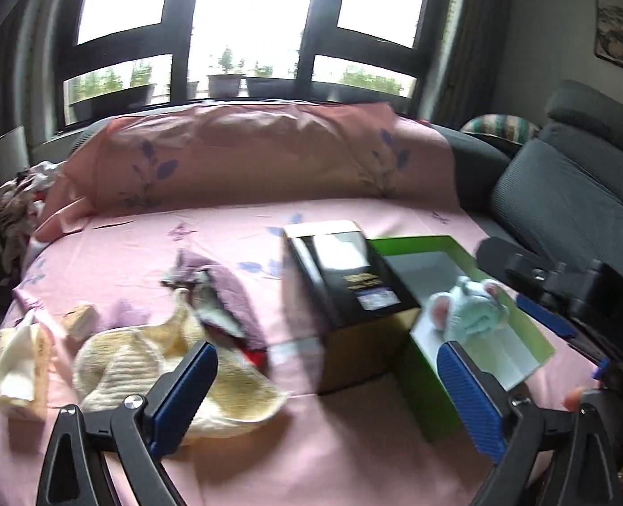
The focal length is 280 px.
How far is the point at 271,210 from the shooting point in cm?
57.4

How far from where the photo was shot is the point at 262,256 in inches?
17.85

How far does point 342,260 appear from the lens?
266 millimetres

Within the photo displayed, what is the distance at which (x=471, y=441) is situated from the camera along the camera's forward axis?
0.215m

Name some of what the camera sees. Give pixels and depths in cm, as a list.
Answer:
- pink bed sheet (329,466): 20.1 cm
- cream knitted cloth (126,366): 21.4 cm

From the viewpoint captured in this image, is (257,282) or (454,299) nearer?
(454,299)

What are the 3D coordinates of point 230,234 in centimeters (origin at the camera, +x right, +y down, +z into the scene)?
(-15.0, -3.4, 49.3)

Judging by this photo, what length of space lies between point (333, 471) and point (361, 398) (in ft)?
0.302

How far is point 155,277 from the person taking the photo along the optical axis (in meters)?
0.382

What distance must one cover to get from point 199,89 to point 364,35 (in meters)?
0.839

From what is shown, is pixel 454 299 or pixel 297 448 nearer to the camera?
pixel 297 448

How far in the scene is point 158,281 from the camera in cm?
37.8

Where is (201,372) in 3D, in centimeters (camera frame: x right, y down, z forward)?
(-4.5, 4.7, 9.6)

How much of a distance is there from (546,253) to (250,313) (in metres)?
0.781

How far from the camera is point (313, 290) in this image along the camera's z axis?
23.4cm

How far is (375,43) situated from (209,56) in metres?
0.804

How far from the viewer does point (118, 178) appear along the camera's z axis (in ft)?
1.720

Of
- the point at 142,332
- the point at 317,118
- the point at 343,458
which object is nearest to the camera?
the point at 343,458
